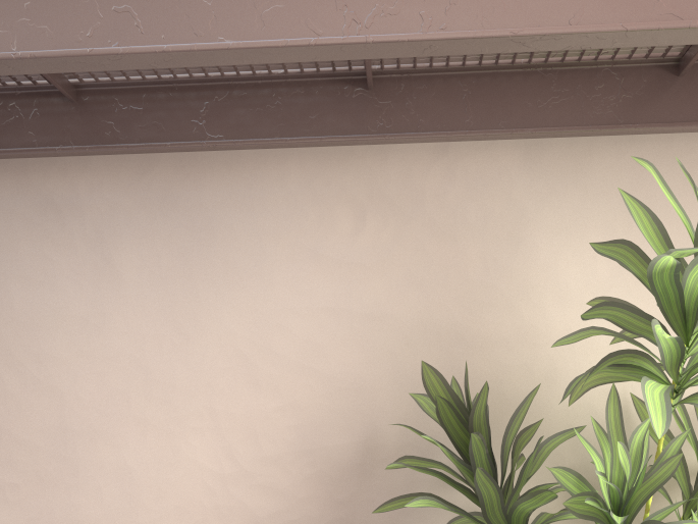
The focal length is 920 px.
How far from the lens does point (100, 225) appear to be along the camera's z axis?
2869 mm

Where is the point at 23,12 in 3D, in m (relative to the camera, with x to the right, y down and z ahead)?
(-0.71, -0.53, 2.22)

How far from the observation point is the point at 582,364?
272cm

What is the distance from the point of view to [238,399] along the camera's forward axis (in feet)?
9.06

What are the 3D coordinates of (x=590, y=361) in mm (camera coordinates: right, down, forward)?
(705, 286, 2718)

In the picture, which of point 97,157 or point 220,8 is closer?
point 220,8

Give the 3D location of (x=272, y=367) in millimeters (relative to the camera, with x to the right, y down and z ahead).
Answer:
(-228, 309, 2770)

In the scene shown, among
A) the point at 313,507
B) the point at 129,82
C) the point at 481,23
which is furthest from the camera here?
the point at 129,82

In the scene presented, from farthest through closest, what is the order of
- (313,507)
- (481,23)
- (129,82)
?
(129,82)
(313,507)
(481,23)

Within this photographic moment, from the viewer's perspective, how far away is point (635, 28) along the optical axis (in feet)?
6.88

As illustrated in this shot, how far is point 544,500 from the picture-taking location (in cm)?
213

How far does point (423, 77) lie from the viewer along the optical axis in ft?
9.38

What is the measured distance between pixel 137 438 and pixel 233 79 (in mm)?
1082

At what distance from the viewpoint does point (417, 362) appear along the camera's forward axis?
9.01ft

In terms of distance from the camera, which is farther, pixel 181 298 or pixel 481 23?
pixel 181 298

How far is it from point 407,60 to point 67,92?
97cm

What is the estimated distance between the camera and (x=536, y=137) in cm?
282

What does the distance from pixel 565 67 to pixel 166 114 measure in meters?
1.15

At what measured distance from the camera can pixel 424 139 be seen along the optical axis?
9.23 feet

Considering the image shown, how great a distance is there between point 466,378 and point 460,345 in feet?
0.98

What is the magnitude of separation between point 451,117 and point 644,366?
1.02 metres

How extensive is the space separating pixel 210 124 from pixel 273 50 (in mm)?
764
